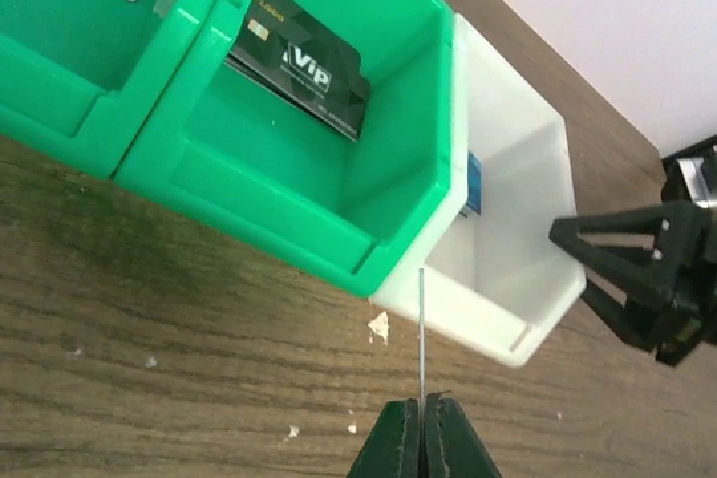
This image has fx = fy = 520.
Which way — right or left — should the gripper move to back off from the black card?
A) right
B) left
A) right
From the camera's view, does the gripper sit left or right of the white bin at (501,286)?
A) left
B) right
A) left
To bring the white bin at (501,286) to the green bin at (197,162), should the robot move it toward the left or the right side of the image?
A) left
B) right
A) left
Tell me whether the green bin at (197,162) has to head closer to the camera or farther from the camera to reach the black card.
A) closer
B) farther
B) farther
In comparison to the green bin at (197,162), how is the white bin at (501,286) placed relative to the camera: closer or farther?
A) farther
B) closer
A) farther
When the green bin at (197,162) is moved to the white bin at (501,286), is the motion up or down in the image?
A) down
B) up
A) down
